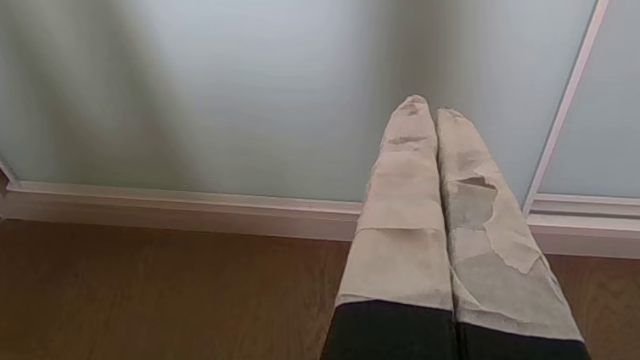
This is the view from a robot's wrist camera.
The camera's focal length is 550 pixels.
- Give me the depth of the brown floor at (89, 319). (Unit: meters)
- 0.81 m
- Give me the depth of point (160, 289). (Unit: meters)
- 0.84 m
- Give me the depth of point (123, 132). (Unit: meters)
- 0.76 m
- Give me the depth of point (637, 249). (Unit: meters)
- 0.79 m
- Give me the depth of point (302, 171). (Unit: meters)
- 0.78 m
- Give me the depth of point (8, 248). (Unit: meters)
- 0.89 m
